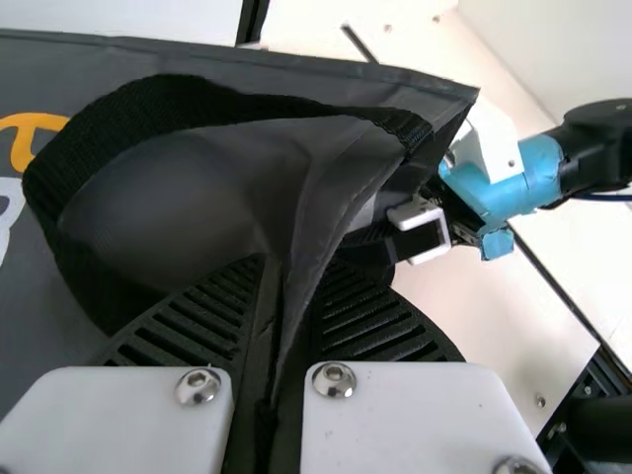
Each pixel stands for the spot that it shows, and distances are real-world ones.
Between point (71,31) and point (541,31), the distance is 72 cm.
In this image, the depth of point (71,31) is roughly 37 cm.
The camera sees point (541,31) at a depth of 68 cm.
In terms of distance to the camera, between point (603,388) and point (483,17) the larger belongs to point (483,17).
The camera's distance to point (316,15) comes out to 56 cm.
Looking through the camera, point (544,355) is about 47 cm away.
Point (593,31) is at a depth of 62 cm.
